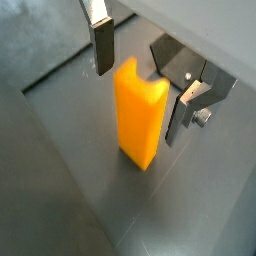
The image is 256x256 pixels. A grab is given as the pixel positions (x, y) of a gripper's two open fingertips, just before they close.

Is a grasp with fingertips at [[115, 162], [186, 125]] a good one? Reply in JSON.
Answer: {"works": false, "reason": "slips"}

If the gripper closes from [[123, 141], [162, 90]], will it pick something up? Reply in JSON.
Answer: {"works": true}

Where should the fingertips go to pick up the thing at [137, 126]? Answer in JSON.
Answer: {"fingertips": [[109, 98], [169, 121]]}

